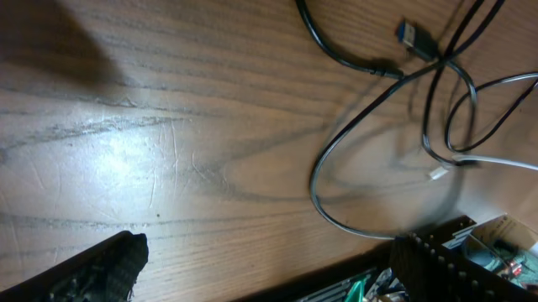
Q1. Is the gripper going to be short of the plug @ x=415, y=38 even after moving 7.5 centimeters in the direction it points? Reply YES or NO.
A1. YES

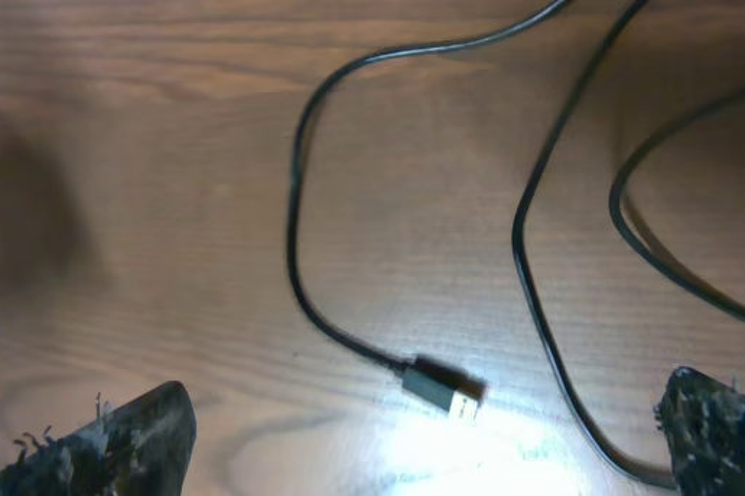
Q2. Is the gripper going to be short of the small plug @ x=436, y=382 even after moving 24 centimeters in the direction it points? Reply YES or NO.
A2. NO

